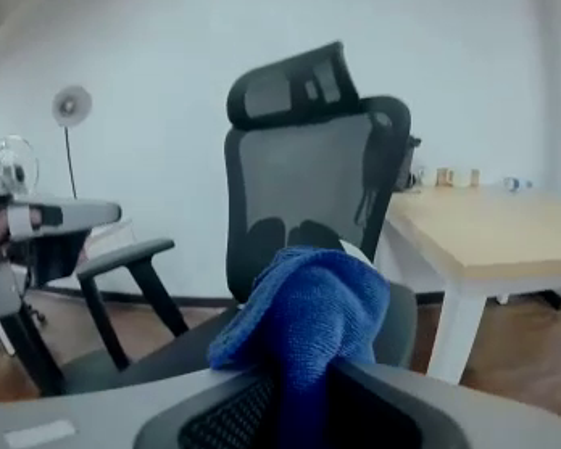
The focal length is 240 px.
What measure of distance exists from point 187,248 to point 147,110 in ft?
2.614

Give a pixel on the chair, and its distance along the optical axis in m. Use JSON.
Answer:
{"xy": [315, 156], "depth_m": 0.487}

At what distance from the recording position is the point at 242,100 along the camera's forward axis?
54.5 cm

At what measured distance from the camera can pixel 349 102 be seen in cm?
41.5

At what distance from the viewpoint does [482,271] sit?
0.252 m

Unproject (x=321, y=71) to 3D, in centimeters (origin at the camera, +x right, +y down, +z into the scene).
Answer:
(7.1, -29.2, 42.0)

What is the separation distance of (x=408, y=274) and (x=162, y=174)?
141.1 centimetres

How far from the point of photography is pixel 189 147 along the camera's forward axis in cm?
122.3

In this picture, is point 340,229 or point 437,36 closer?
point 340,229

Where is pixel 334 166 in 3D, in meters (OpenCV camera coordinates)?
(0.103, -0.115, 0.463)

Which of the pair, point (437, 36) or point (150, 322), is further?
point (150, 322)

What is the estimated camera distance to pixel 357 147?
428 millimetres

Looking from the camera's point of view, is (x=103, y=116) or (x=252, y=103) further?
(x=103, y=116)

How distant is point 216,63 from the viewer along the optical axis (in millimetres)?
1085

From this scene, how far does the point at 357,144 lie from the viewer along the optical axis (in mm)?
427

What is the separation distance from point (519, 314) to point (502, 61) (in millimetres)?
1247

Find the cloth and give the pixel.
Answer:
(303, 309)

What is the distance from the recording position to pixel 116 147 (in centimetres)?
131.5

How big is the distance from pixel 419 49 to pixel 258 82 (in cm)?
87.4
